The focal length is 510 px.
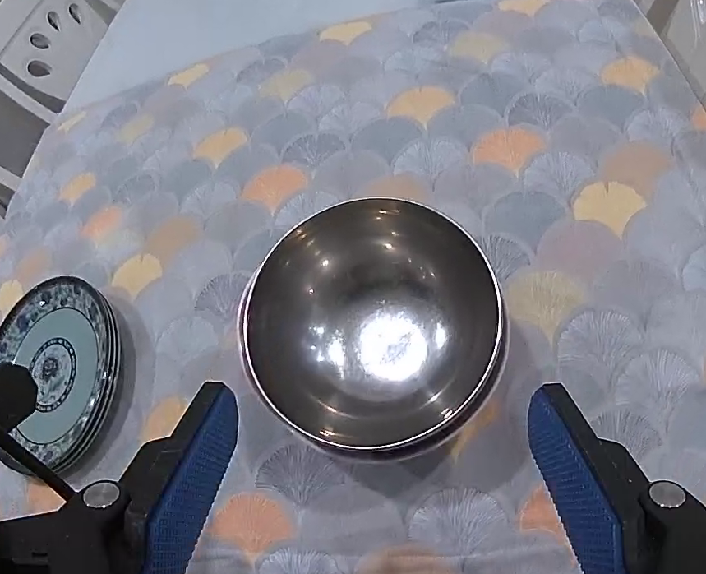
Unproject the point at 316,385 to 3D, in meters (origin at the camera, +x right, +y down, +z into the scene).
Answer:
(-0.017, 0.047, 0.240)

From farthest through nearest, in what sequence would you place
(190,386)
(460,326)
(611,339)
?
(190,386)
(611,339)
(460,326)

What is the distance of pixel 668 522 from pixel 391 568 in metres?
0.239

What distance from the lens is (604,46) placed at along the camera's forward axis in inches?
15.45

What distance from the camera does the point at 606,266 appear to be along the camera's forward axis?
0.308m

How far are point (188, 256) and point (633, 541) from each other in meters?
0.397

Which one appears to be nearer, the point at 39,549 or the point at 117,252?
the point at 39,549

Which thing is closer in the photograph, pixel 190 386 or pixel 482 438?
pixel 482 438

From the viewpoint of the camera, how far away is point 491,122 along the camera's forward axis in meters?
0.387

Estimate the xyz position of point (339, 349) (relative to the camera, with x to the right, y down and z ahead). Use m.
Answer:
(-0.007, 0.030, 0.247)

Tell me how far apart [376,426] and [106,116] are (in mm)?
534

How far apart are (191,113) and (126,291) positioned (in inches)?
8.29

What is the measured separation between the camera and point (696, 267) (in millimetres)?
285

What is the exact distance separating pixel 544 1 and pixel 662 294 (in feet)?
1.126

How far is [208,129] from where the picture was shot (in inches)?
18.94

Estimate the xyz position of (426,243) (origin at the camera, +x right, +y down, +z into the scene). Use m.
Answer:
(0.035, -0.021, 0.239)

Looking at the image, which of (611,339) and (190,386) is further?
(190,386)

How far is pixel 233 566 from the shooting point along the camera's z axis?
0.945ft

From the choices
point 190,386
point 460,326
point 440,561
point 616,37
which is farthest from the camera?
point 616,37

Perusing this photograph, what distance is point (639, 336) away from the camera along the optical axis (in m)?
0.280

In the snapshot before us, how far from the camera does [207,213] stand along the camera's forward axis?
1.401 feet

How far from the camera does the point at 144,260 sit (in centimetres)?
42.4

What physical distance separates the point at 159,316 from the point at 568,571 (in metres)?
0.347
